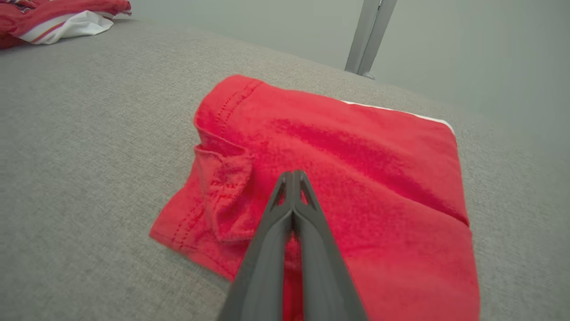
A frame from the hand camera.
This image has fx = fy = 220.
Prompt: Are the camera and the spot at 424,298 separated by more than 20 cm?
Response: No.

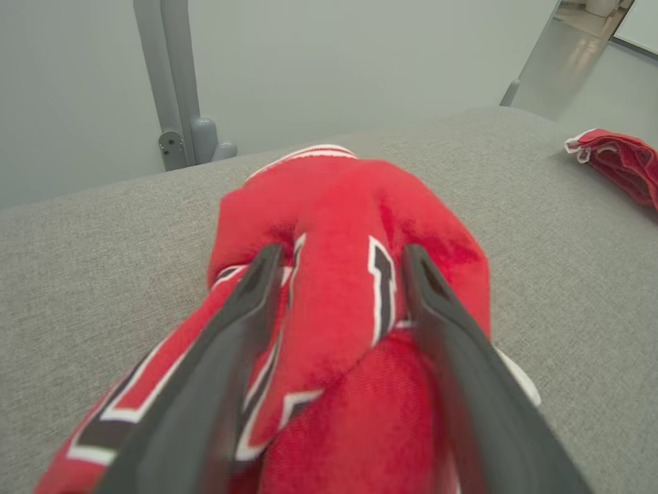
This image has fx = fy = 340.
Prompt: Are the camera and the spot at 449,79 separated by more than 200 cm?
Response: No.

